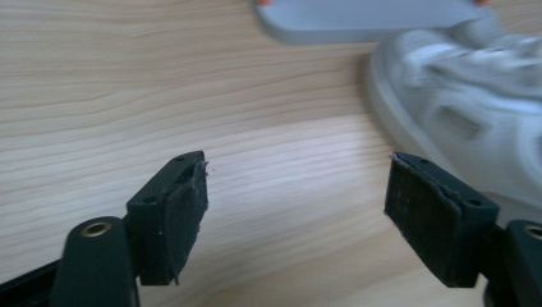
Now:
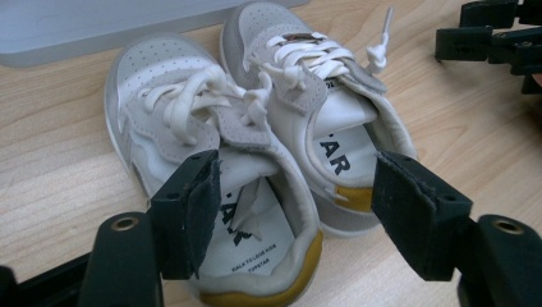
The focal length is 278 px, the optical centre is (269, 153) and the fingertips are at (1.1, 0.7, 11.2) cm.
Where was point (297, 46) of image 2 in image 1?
out of view
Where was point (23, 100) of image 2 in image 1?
[292, 65]
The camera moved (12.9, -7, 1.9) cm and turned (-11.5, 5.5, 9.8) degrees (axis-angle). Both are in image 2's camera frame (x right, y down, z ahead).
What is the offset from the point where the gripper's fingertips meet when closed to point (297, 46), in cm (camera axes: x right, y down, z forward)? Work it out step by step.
Same point in image 1: out of view, so can't triangulate
Depth ≈ 13.9 cm
Right of the camera = (x - centre x) · depth / focal length = (297 - 269) · 13.9 / 278 = 1.4 cm
Down from the camera = (y - centre y) · depth / focal length = (46 - 153) · 13.9 / 278 = -5.3 cm
From the fingertips = (right, down, depth) - fingertips = (1.4, -5.3, 13.9) - (1.1, 0.7, 11.2) = (0.3, -6.0, 2.7) cm
Between the fingers? no
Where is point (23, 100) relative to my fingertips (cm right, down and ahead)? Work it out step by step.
Same point in image 1: (292, 65)
Lens distortion: small
Corrected for the turn = (292, 65) rotated by (11.5, -5.5, -9.8) degrees = (244, -2)
Disparity in x = 244 - 23 = 221 px
Pixels from centre = 244 - 269 = -25 px
Depth = (focal length · move right - pixels from centre · move ahead) / disparity = (278 · 12.9 - (-25) · 1.9) / 221 = (3586.2 - (-47.5)) / 221 = 3633.7 / 221 = 16.4 cm
Right of the camera ≈ -14.7 cm
Down from the camera ≈ -3.2 cm
From the fingertips = (right, down, depth) - fingertips = (-14.7, -3.2, 16.4) - (1.1, 0.7, 11.2) = (-15.8, -3.9, 5.2) cm
Between the fingers? no
